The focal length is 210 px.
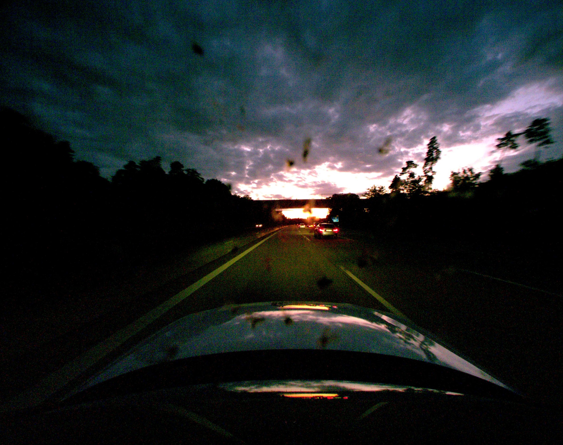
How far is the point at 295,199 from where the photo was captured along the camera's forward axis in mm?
43848

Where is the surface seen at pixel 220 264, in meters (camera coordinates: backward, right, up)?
(-7.58, -2.33, -1.54)

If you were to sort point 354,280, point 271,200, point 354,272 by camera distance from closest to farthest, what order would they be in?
point 354,280 < point 354,272 < point 271,200

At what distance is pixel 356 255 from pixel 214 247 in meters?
6.34

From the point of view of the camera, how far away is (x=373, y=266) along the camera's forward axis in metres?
7.03

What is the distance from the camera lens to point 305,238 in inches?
780

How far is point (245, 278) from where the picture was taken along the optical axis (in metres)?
5.69

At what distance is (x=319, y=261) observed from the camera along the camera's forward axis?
8.10 m

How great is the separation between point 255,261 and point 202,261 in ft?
6.50

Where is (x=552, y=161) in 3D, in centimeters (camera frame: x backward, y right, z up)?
(-3834, 4866, 1071)

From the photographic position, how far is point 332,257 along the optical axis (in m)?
8.93

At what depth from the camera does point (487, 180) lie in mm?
60657

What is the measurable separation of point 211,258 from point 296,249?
4785 mm

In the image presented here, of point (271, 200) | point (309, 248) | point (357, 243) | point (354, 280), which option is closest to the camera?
point (354, 280)

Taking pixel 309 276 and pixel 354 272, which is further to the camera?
pixel 354 272

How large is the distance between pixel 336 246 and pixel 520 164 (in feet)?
191

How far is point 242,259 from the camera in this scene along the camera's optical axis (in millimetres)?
8523

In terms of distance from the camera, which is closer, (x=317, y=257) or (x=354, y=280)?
(x=354, y=280)

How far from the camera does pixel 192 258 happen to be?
7.19 m

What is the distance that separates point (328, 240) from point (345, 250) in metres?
6.06

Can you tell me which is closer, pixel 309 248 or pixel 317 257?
pixel 317 257

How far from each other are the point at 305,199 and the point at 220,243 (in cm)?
3471

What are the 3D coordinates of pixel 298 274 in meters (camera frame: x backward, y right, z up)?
(-6.02, 0.38, -1.51)
